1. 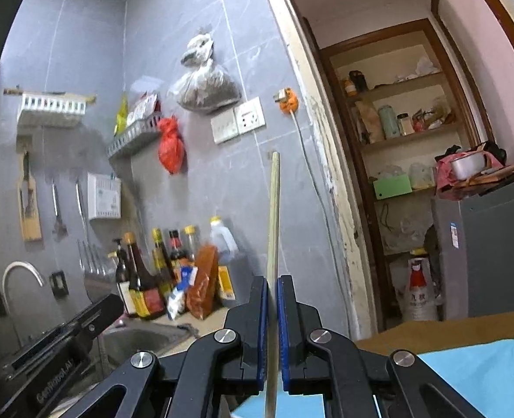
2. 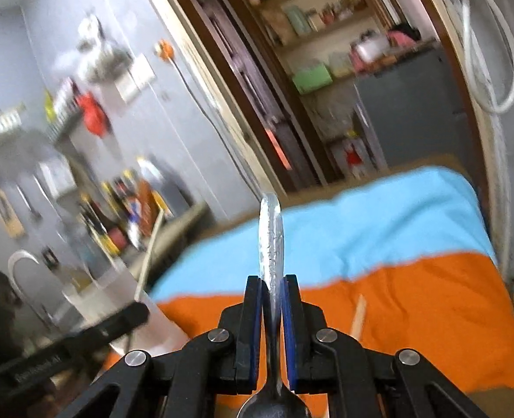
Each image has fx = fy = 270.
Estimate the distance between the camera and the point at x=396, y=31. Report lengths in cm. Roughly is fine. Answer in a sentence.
The point at x=396, y=31 has a depth from the camera of 116cm.

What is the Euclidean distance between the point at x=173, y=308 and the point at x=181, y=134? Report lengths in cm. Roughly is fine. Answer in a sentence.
Measured in 3D, the distance from the point at x=173, y=308 to the point at x=181, y=134 is 62cm.

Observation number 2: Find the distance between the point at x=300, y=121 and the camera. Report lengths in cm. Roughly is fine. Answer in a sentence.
The camera is separated from the point at x=300, y=121 by 184cm.

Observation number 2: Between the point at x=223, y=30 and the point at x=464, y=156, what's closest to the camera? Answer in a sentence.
Between the point at x=223, y=30 and the point at x=464, y=156, the one closer to the camera is the point at x=464, y=156.

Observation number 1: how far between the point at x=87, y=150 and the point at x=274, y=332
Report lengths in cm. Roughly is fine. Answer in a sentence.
The point at x=274, y=332 lies at a distance from the point at x=87, y=150 of about 103cm.

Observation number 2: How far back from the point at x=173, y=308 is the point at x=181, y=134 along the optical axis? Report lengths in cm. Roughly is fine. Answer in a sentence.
The point at x=181, y=134 sits deeper in the scene than the point at x=173, y=308, by 46cm.

